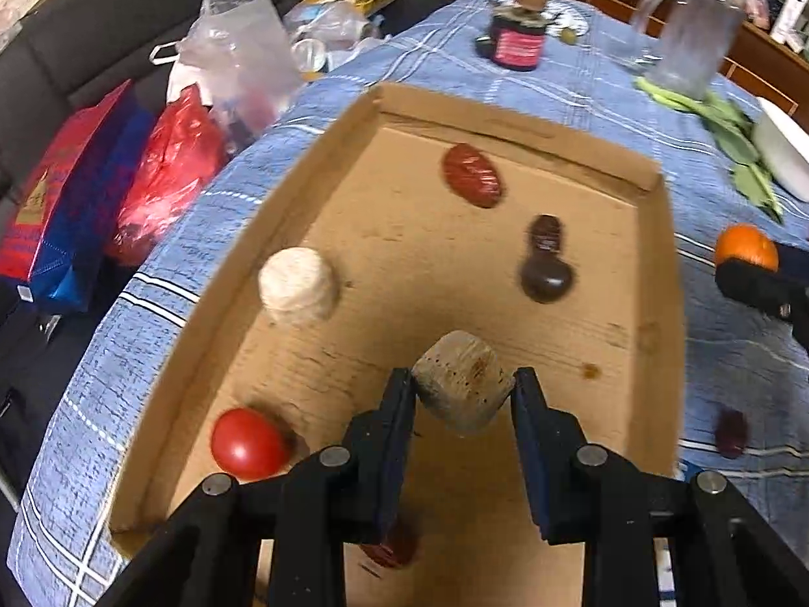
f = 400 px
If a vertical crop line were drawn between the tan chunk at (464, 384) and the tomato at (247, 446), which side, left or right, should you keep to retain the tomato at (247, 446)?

left

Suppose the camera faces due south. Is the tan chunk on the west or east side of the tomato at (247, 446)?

west

